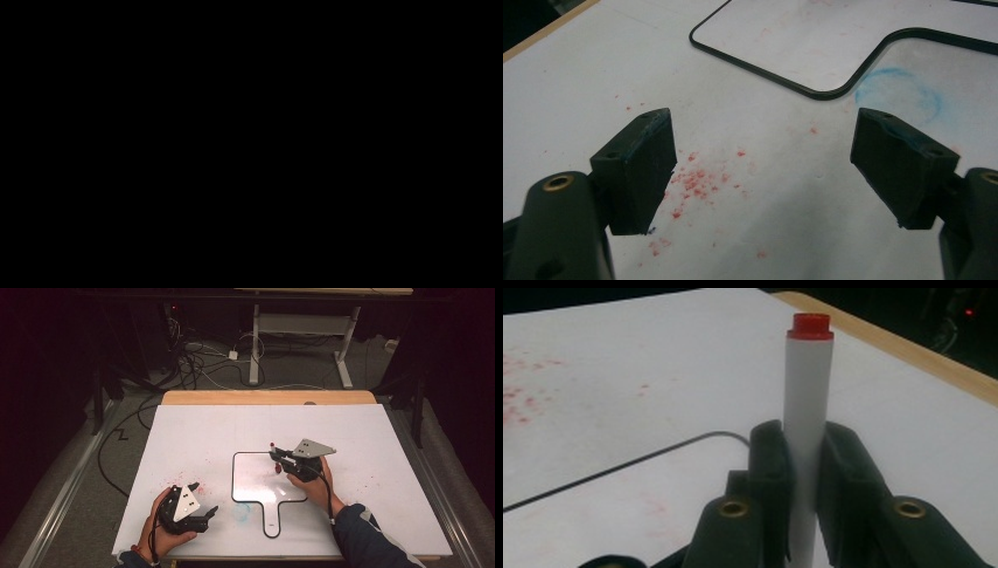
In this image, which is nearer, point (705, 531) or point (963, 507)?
point (705, 531)

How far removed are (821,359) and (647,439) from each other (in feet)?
0.564

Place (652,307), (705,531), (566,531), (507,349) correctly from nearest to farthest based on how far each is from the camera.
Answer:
(705,531) → (566,531) → (507,349) → (652,307)

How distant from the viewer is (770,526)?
7.8cm

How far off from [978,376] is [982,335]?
1538 millimetres

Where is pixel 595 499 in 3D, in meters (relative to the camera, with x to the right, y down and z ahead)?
(-0.078, 0.037, 0.188)

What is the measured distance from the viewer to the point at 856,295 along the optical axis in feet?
4.408

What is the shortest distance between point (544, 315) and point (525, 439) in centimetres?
20.6

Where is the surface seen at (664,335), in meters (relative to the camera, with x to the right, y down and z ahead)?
(-0.083, -0.089, 0.363)

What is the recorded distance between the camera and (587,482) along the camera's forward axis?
198 millimetres

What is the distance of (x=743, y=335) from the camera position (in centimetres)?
37.7

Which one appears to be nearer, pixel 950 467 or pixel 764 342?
pixel 950 467

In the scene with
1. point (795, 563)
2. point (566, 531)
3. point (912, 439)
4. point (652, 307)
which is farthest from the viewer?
point (652, 307)

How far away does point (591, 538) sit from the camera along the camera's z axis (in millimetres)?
169

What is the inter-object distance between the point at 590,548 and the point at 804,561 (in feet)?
0.361

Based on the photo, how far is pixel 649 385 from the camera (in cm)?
28.9

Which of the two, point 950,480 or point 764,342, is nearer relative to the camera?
point 950,480

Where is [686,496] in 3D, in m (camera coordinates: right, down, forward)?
(-0.033, 0.036, 0.193)

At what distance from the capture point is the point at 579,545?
0.166 meters

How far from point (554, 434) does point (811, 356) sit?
20.2 cm

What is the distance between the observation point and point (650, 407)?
265 mm

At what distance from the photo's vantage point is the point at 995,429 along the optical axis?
10.57 inches

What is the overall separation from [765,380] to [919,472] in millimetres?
142
